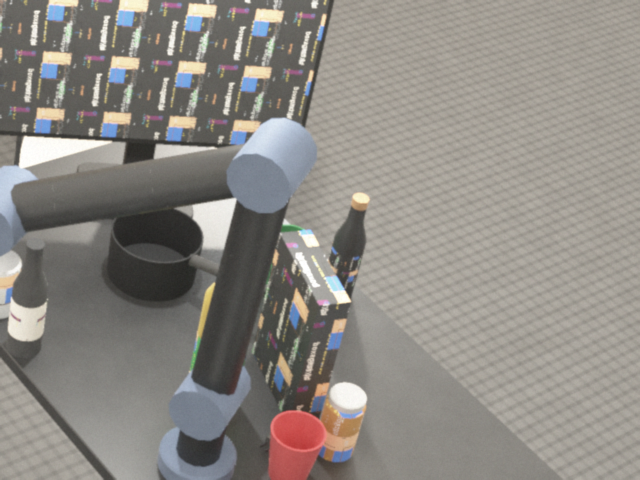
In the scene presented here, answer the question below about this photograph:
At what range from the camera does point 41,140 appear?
16.087 feet

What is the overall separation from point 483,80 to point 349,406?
3028 millimetres

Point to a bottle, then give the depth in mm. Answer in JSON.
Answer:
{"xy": [28, 304], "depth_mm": 2841}

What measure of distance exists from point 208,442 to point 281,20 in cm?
84.4

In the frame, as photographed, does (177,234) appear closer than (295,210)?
Yes

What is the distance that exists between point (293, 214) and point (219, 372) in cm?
228.5

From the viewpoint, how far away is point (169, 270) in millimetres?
3055

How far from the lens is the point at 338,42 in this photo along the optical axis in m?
5.675

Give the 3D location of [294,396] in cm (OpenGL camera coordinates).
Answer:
(-4.3, -26.5, -287.2)

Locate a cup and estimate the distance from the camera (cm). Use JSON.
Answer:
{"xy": [294, 445], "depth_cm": 282.9}

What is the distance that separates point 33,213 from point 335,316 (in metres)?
0.559

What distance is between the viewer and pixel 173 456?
2.756m

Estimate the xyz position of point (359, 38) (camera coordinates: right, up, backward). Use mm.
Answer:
(133, 680, -5721)

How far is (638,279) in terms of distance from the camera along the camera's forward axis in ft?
16.289

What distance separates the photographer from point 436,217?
5.010m

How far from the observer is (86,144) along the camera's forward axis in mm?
4930

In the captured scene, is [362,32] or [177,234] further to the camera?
[362,32]

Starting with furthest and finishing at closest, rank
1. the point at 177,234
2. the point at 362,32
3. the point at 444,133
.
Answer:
1. the point at 362,32
2. the point at 444,133
3. the point at 177,234

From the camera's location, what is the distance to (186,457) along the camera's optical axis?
9.002 ft
